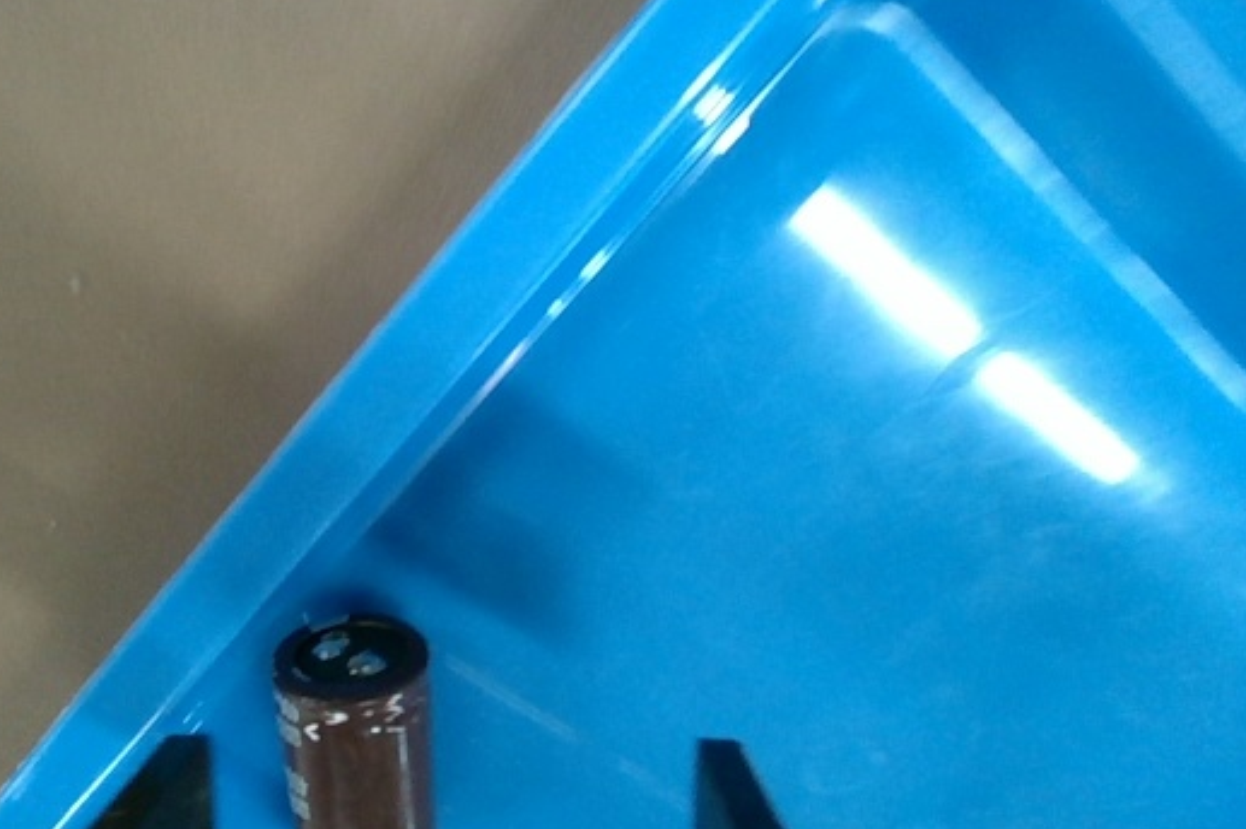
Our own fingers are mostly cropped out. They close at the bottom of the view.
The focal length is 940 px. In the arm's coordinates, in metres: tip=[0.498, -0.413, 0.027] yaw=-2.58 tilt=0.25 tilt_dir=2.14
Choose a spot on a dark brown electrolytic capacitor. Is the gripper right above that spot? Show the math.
Dark brown electrolytic capacitor: at (355, 784)
Where the gripper would land: (460, 694)
Gap right in the image ≈ -0.018 m
Gap up in the image ≈ 0.000 m
Image right, in the arm's axes = (cos(yaw), sin(yaw)) = (cos(-2.58), sin(-2.58)) = (-0.846, -0.533)
Image up, in the arm's axes = (-sin(yaw), cos(yaw)) = (0.533, -0.846)
Move = gap right × image right + gap up × image up = -0.018 × (-0.846, -0.533) + 0.000 × (0.533, -0.846) = (0.015, 0.010) m
Target = tip + move = (0.498, -0.413) + (0.015, 0.010) = (0.513, -0.403) m
Distance to move = √(0.015² + 0.010²) = 0.018 m
Lined up (within 0.02 m)? 0.018 < 0.02, so yes
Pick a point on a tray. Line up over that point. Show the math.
Tray: at (890, 485)
Where the gripper would land: (460, 694)
Gap right in the image ≈ 0.084 m
Gap up in the image ≈ 0.045 m
Image right, in the arm's axes = (cos(yaw), sin(yaw)) = (cos(-2.58), sin(-2.58)) = (-0.846, -0.533)
Image up, in the arm's axes = (-sin(yaw), cos(yaw)) = (0.533, -0.846)
Move = gap right × image right + gap up × image up = 0.084 × (-0.846, -0.533) + 0.045 × (0.533, -0.846) = (-0.047, -0.083) m
Target = tip + move = (0.498, -0.413) + (-0.047, -0.083) = (0.451, -0.496) m
Distance to move = √((-0.047)² + (-0.083)²) = 0.095 m
Lined up already (within 0.02 m)? 0.095 ≥ 0.02, so no
